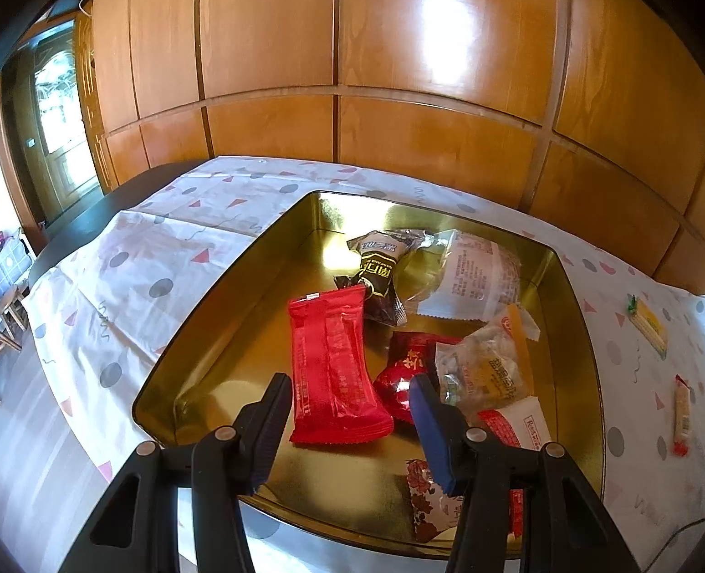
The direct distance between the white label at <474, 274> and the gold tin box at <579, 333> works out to 103mm.
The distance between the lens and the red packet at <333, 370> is 165mm.
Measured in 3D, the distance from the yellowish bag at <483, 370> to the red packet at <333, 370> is 96mm.
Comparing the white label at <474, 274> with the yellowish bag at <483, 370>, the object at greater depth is the white label.
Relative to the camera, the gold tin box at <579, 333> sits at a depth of 164mm.
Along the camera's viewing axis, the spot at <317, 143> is 523mm out.
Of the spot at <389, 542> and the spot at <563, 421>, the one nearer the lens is the spot at <389, 542>.
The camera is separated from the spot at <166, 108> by 562mm.
